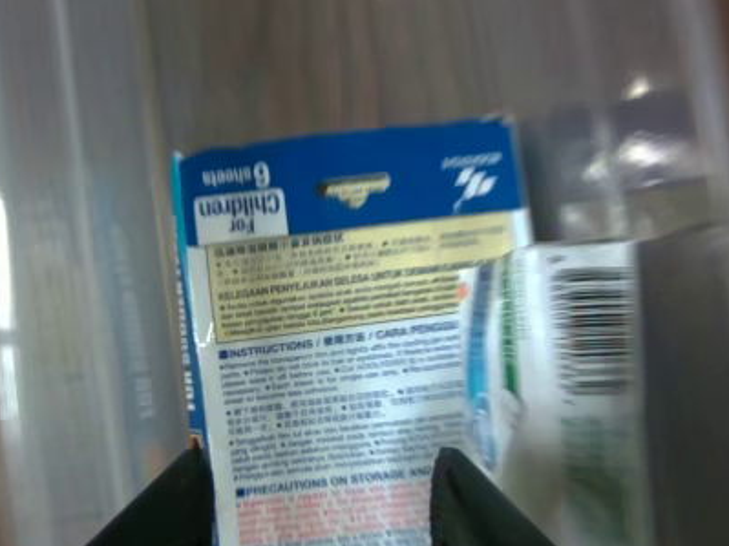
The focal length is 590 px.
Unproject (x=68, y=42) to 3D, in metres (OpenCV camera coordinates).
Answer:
(-0.103, -0.080, 0.198)

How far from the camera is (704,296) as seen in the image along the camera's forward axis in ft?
0.697

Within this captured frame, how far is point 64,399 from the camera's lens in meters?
0.189

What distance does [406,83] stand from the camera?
0.208 m

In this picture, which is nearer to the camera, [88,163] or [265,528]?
[265,528]

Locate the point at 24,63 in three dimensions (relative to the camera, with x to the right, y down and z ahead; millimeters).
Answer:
(-117, -73, 196)

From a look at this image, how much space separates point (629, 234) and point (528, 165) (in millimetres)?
42

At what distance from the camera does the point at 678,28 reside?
0.219 metres

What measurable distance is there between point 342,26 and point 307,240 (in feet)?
0.285

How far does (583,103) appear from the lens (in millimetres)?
213

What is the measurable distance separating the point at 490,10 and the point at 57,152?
158 mm

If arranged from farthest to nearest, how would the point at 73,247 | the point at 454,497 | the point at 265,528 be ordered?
the point at 73,247
the point at 265,528
the point at 454,497

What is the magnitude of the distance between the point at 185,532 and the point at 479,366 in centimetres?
10.5

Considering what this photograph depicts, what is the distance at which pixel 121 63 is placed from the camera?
7.84 inches

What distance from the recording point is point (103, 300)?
0.632 ft

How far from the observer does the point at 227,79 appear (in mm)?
202

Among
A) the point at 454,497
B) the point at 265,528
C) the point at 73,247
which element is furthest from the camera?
the point at 73,247

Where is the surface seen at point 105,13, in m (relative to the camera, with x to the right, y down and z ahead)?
(-0.090, -0.090, 0.200)

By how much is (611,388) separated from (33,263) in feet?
0.581

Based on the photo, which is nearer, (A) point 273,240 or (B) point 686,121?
(A) point 273,240

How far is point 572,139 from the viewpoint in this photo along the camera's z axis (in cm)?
21.2

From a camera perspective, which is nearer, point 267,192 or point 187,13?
point 267,192

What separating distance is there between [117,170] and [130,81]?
0.104ft
